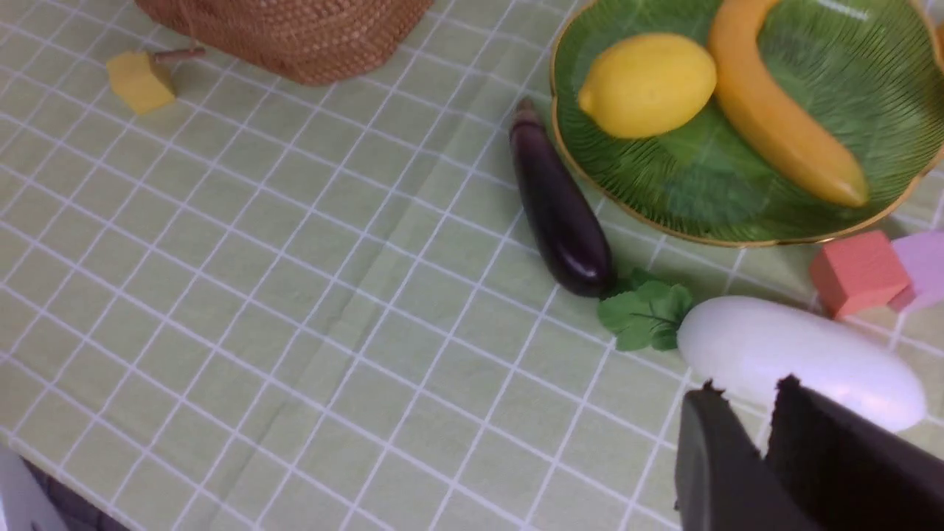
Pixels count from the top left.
To blur out the yellow block near [140, 81] for privacy, which half of the image should I blur, left or right?
left
If the two objects switched spots, which would shift left in the camera's view, the radish or the yellow block near [140, 81]?
the radish
Which of the radish or the yellow block near [140, 81] leaves more empty space between itself and the bottom of the image?
the yellow block
If I poke the radish on its left side, will it slide toward the centre of the photo?
no
With one ping from a sonar on the camera, would it pick up the echo off the radish after the one off the yellow block near [140, 81]?
no
If someone viewed this photo upside down, would the yellow block near [140, 81] look lower than the radish to them?
yes
